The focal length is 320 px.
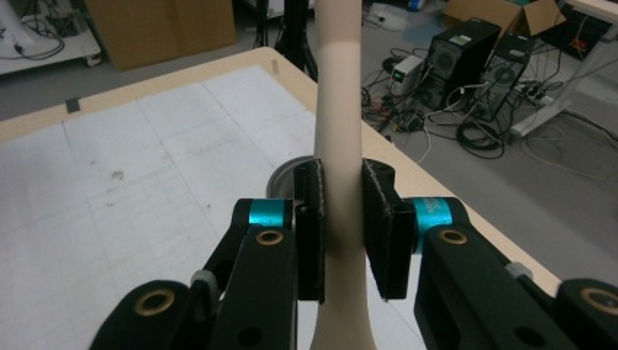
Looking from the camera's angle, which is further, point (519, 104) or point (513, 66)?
point (519, 104)

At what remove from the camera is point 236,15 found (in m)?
2.276

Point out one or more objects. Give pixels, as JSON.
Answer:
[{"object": "beige shaft", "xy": [338, 110]}]

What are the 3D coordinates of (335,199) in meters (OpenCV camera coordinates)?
(0.009, 0.008, 0.104)

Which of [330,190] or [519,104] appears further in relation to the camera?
[519,104]

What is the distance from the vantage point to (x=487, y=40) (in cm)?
153.7

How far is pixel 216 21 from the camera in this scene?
186.3 centimetres

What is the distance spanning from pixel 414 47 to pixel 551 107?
3.048 ft

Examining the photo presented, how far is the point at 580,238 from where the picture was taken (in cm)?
122.2

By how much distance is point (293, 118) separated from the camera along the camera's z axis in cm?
58.4

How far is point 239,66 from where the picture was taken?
2.361ft

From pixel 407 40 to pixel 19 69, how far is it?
7.535 feet

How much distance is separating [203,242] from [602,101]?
242.6 cm

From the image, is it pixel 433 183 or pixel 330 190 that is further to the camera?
pixel 433 183

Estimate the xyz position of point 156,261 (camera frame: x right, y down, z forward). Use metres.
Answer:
(-0.186, 0.107, 0.387)

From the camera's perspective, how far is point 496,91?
60.29 inches

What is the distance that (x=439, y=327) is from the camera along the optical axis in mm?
65

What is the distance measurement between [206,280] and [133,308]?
1.4 cm
